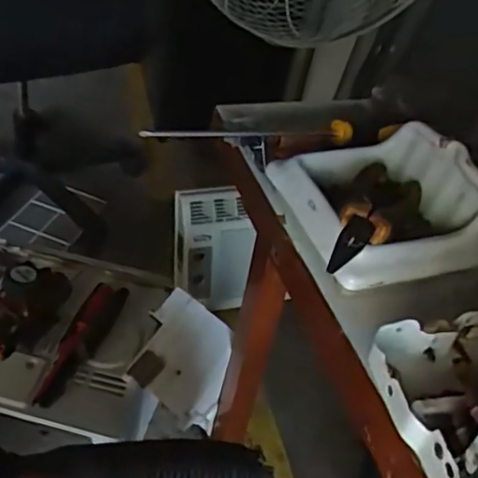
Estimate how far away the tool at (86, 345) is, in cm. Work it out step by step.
Opposite edges: (114, 288), (40, 406)
True size across the view ≈ 22.6 cm
Size in pixels = √((114 - 40)² + (406 - 288)²) = 139 px
Focal length ≈ 580 px
Depth = focal length × true size / size in pixels = 580 × 22.6 / 139 = 94.3 cm
